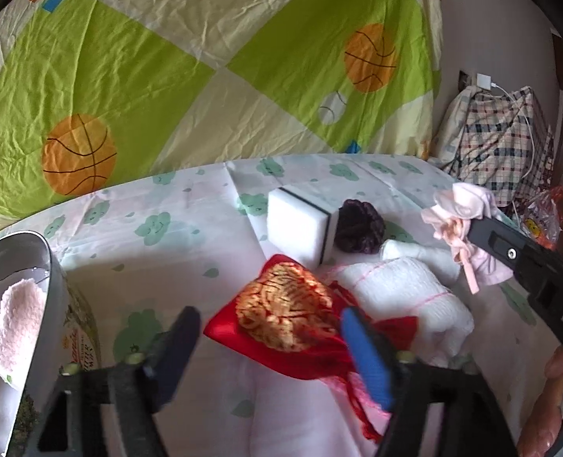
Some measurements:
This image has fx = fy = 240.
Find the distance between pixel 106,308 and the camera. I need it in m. About 0.155 m
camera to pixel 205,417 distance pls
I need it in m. About 0.101 m
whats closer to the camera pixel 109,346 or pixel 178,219 Pixel 109,346
